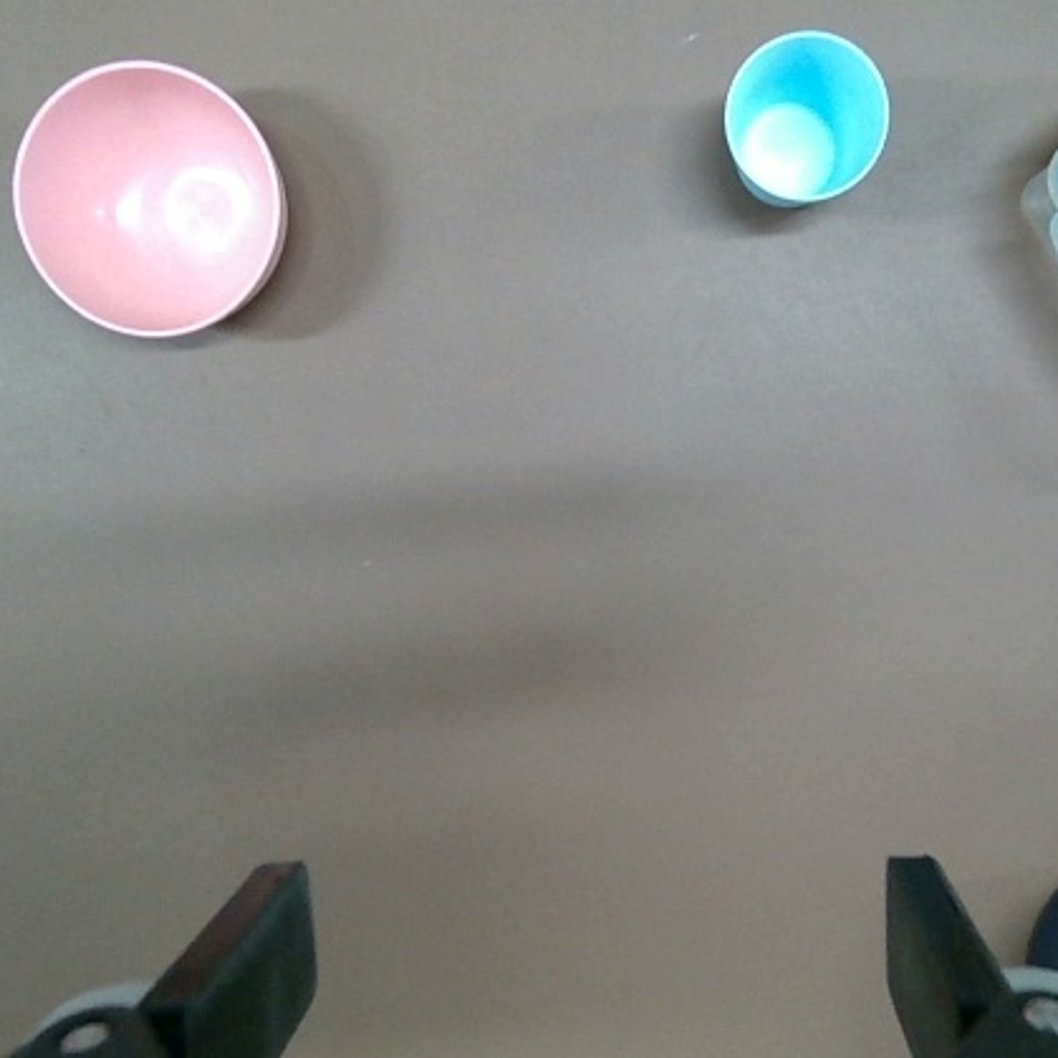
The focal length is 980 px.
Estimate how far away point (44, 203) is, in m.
0.512
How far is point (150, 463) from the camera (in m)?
0.569
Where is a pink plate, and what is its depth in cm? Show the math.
Position in the image: (147, 195)
Edges: (56, 291), (238, 109)
Apparent span = √((238 - 56)² + (291 - 109)²) = 257 px
Physical span ≈ 13.8 cm
Depth = focal length × physical span / apparent span = 980 × 13.8 / 257 = 52.6 cm
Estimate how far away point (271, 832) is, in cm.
60.1
